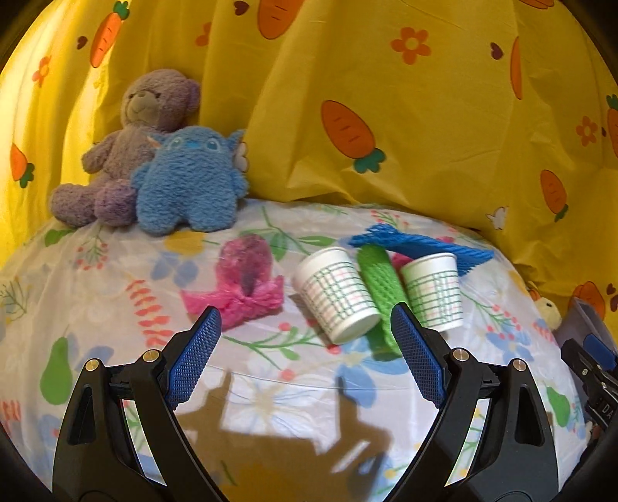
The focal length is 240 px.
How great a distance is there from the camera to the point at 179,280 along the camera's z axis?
0.250m

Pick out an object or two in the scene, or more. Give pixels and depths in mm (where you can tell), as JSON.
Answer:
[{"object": "blue plush toy", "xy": [189, 182], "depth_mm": 307}, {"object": "green foam net", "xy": [381, 294]}, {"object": "pink foam net", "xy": [247, 286]}, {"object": "floral sheet", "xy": [116, 270], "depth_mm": 232}, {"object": "blue foam net", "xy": [421, 245]}, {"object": "purple teddy bear", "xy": [131, 147], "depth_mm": 342}]

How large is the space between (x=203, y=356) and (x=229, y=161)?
35.0cm

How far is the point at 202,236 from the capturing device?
32.2 cm

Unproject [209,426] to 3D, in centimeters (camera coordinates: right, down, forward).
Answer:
(-7.3, 13.8, 12.9)

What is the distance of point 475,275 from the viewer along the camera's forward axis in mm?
317

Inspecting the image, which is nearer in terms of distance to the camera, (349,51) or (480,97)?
(480,97)

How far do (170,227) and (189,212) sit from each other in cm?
3.8

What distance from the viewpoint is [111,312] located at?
0.187 meters

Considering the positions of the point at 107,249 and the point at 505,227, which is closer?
the point at 107,249

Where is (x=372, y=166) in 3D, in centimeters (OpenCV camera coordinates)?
(13.2, -16.0, 43.8)

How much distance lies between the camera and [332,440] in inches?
5.28

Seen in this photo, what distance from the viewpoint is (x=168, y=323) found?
0.657 feet

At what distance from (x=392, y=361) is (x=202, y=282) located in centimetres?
22.5

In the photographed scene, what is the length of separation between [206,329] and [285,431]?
0.116 metres

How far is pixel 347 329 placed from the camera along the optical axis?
19.0cm

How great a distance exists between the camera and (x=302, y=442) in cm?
13.1

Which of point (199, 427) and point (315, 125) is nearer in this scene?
point (199, 427)
